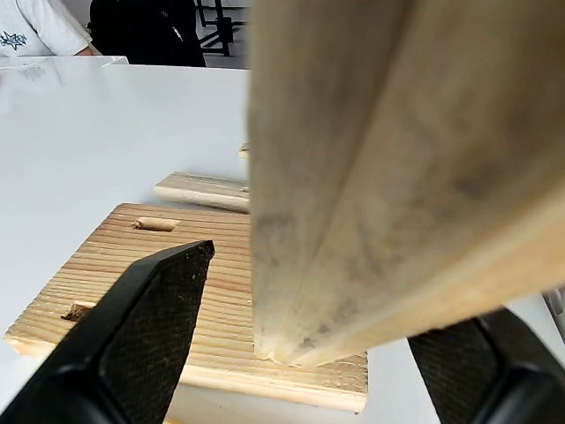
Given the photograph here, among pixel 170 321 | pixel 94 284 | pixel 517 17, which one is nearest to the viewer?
pixel 517 17

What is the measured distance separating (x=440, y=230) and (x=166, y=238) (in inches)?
7.67

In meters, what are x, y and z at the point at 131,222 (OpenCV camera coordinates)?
(-0.130, -0.006, 0.218)

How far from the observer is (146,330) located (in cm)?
6.0

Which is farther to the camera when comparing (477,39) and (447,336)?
(447,336)

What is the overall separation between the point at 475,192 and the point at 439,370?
4.8 centimetres

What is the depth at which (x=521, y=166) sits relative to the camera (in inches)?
1.55

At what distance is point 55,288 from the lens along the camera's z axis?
0.17m

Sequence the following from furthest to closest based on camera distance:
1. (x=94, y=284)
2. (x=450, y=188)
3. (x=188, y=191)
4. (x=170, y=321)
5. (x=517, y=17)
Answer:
(x=188, y=191) > (x=94, y=284) > (x=170, y=321) > (x=450, y=188) > (x=517, y=17)

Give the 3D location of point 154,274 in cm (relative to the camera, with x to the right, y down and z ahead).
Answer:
(-3.3, 1.1, 6.5)

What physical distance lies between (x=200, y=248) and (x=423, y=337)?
0.238 feet

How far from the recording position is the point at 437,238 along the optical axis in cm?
6.0

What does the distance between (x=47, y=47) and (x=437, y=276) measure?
1.16m

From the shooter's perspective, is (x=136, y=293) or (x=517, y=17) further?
(x=136, y=293)

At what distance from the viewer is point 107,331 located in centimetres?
5.2

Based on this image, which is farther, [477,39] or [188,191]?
[188,191]

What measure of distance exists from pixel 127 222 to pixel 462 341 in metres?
0.23

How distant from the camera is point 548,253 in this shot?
53 mm

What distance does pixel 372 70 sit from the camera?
1.54 inches

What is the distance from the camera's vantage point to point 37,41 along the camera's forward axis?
75.5 centimetres

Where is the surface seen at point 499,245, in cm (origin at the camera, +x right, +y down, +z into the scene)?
(4.4, 0.3, 5.7)

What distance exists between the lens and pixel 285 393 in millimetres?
137

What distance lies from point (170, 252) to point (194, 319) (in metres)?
0.02
